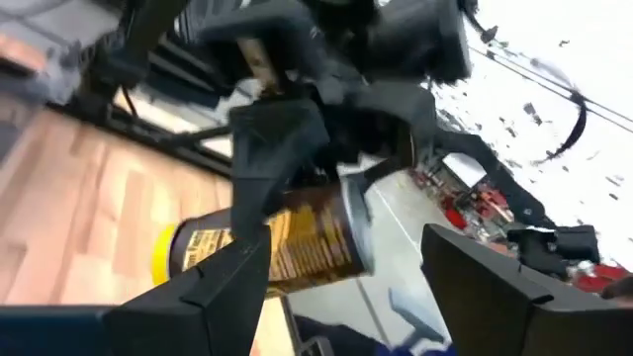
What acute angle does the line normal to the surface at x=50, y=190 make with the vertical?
around 0°
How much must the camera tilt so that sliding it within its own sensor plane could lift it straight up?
around 20°
